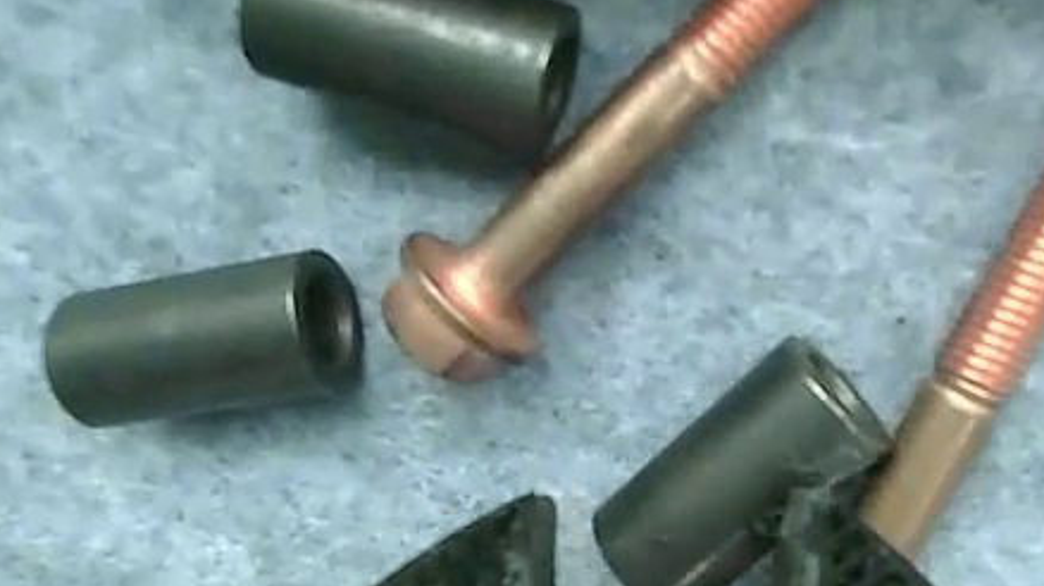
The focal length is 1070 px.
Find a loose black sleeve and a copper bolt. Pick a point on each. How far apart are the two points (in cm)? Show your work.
Loose black sleeve: pixel (740, 475), depth ≈ 12.3 cm
Copper bolt: pixel (971, 346), depth ≈ 12.3 cm
Offset in the image plane ≈ 3.0 cm
Depth offset = 12.3 - 12.3 = 0.0 cm
Straight-line distance = √(offset in the image plane² + depth offset²) = √(3.0² + 0.0²) = 3.0 cm
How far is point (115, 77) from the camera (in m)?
0.14
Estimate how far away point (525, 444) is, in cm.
14.2
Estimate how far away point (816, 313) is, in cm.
13.2
